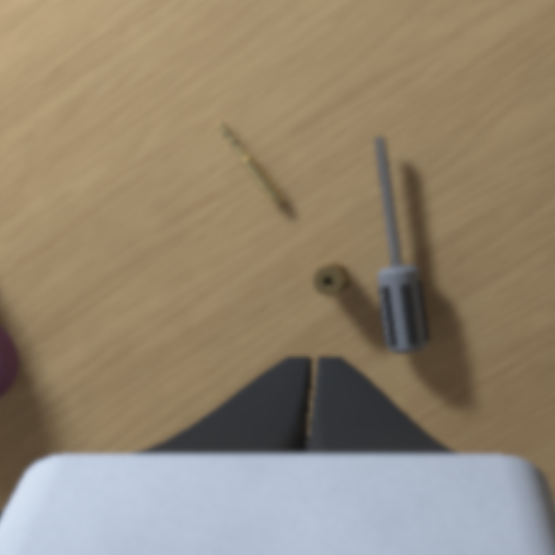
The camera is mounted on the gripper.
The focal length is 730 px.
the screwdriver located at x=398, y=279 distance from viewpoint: 43 centimeters
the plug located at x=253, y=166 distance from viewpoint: 47 centimeters
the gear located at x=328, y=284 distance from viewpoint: 45 centimeters
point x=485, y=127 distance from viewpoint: 43 centimeters
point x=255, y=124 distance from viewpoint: 48 centimeters
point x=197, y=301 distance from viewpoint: 50 centimeters
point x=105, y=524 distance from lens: 10 centimeters
